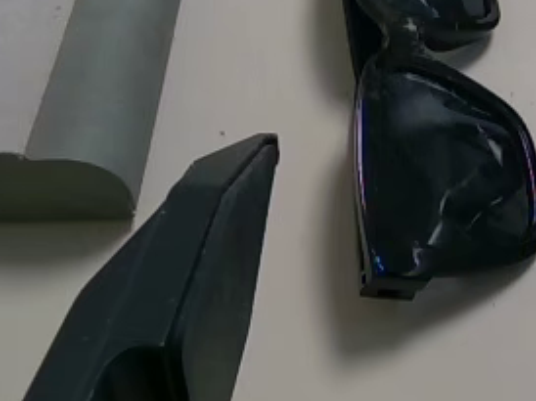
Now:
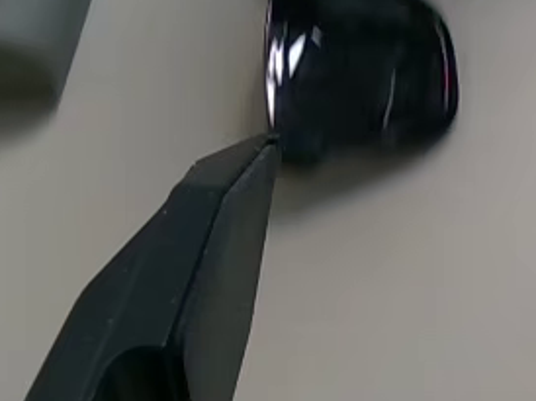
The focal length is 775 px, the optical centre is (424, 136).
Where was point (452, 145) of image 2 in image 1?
out of view
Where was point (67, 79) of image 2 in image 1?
[139, 192]
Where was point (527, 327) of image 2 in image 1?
out of view
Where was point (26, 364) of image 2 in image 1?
out of view
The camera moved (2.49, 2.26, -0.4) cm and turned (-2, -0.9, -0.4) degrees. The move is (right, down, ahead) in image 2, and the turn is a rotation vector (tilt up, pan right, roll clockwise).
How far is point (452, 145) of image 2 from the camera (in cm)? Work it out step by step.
In image 1: out of view, so can't triangulate
Depth by eye ≈ 19.9 cm
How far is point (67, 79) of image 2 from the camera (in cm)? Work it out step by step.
In image 1: (139, 192)
Lens distortion: small
Corrected for the turn = (139, 192) rotated by (2, 0.9, 0.4) degrees = (153, 163)
Shift in x = 153 - 67 = 86 px
Pixels from centre = 153 - 424 = -271 px
Depth = (focal length · move right - pixels from centre · move ahead) / shift = (775 · 2.49 - (-271) · (-0.4)) / 86 = (1929.75 - 108.4) / 86 = 1821.35 / 86 = 21.2 cm
